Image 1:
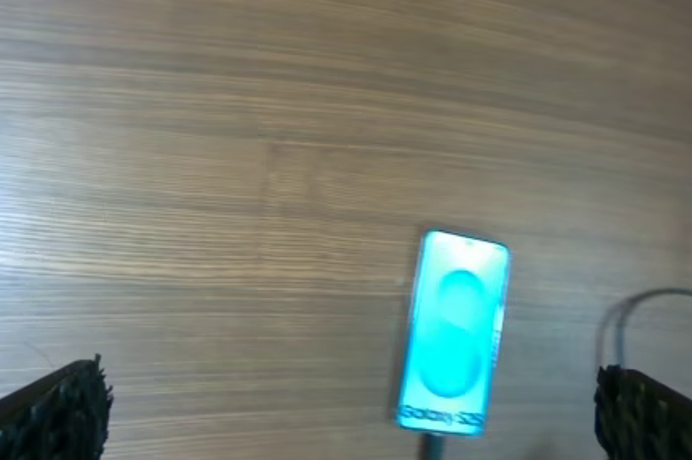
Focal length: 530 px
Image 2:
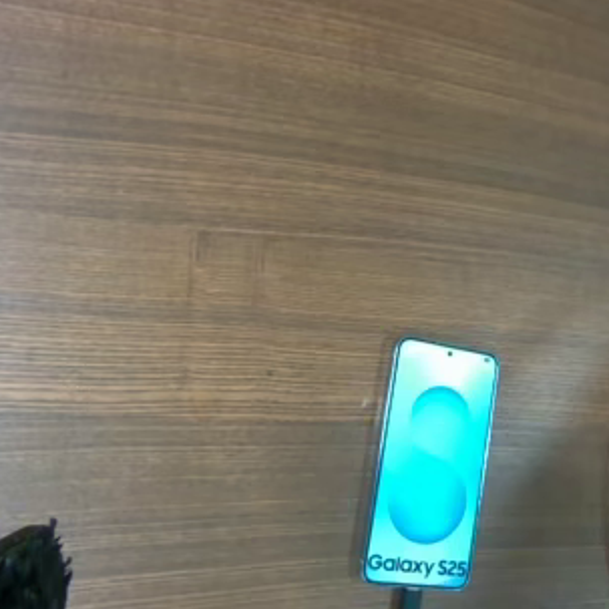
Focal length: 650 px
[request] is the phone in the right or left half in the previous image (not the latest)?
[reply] right
